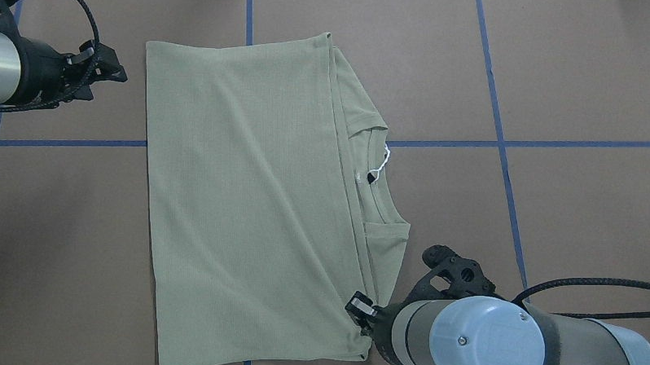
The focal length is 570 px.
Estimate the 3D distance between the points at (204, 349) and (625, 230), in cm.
64.9
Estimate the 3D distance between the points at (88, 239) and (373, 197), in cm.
43.0
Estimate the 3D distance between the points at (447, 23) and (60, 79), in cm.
66.8
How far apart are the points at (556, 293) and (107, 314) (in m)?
0.641
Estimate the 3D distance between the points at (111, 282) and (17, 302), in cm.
13.2
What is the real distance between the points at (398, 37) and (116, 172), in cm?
52.7
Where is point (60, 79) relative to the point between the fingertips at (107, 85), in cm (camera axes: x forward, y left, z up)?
-12.9, 1.7, -2.2
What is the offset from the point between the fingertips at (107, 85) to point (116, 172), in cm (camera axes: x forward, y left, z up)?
11.8, 1.8, -10.9
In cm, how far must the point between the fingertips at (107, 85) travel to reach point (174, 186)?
17.7
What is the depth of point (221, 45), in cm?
96.1
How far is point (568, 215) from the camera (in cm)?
86.0
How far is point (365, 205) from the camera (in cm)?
85.4
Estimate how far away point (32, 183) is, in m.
0.868
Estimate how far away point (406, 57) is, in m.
0.961
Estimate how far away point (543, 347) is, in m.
0.445
